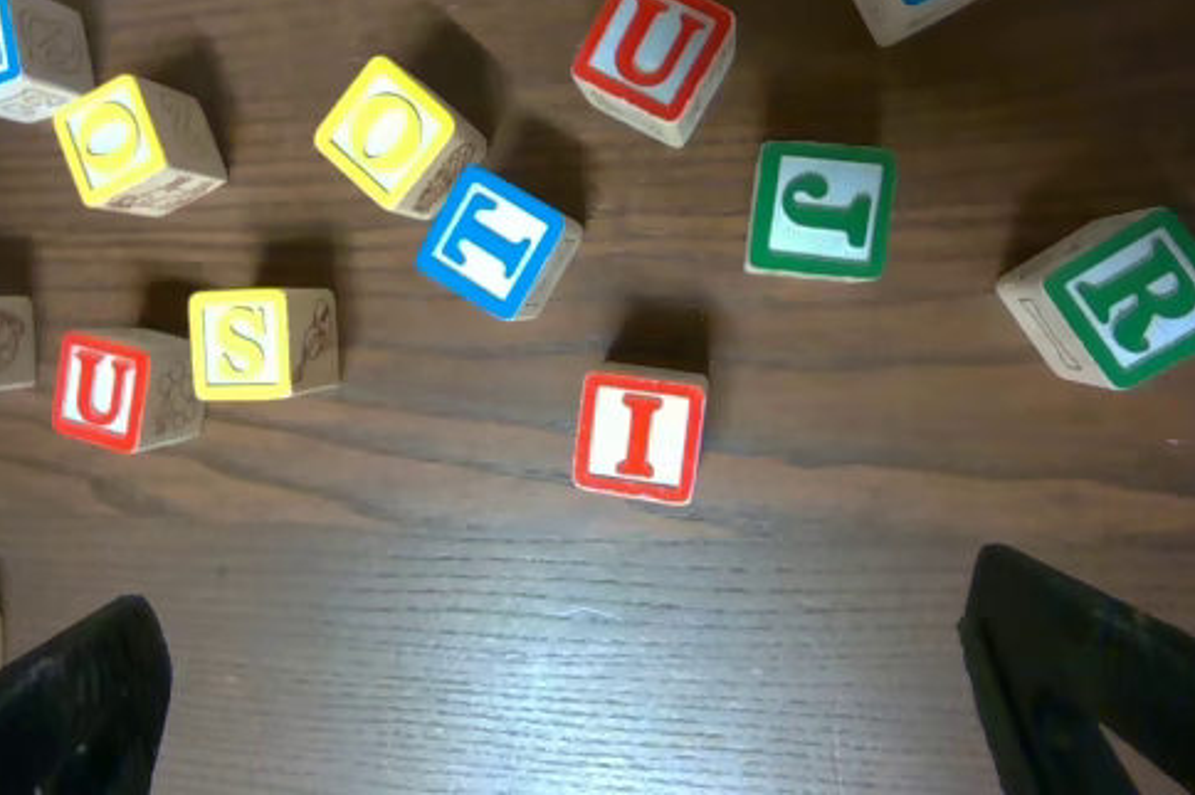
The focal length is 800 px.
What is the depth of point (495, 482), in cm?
23.6
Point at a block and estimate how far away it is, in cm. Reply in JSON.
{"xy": [1124, 302], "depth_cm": 17.1}
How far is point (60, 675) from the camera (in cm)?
7.7
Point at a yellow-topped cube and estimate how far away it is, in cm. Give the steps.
Location: (401, 141)
Endpoints: (360, 189), (438, 96)
Size in the image = sqrt((438 - 360)**2 + (189 - 96)**2) = 121 px
True size ~ 3.1 cm
Distance = focal length * true size / size in the image = 800 * 3.1 / 121 = 20.5 cm
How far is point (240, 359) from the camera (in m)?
0.218
